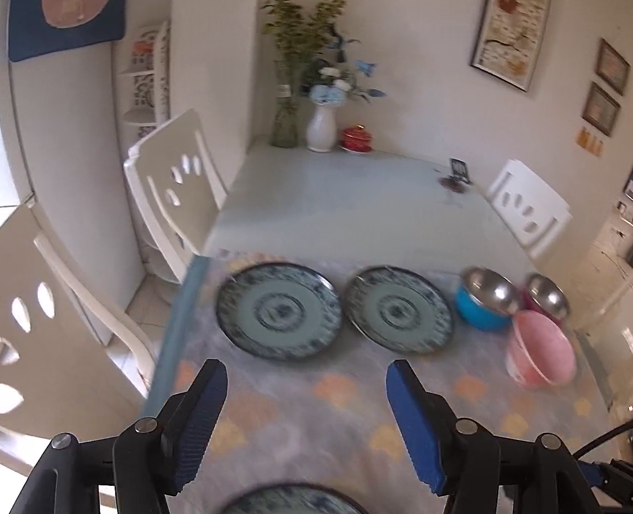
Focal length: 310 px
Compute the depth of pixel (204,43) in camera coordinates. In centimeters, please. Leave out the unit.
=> 65
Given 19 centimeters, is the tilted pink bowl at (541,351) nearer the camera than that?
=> No
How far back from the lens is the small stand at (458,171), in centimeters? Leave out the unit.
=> 89
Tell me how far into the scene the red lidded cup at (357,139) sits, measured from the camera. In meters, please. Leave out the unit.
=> 0.94
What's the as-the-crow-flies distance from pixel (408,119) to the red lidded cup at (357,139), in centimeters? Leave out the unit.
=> 21
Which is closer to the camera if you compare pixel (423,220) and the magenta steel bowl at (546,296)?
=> magenta steel bowl at (546,296)
